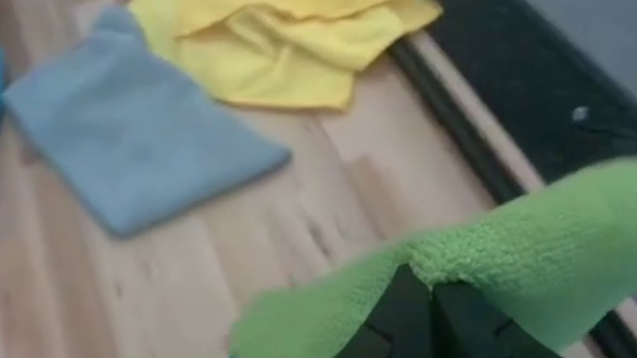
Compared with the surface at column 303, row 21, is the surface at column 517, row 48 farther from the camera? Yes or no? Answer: Yes.
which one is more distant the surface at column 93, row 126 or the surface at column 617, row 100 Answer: surface at column 617, row 100
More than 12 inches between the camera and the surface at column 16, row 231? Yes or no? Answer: Yes.
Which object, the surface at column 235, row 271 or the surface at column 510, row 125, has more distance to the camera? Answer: surface at column 510, row 125
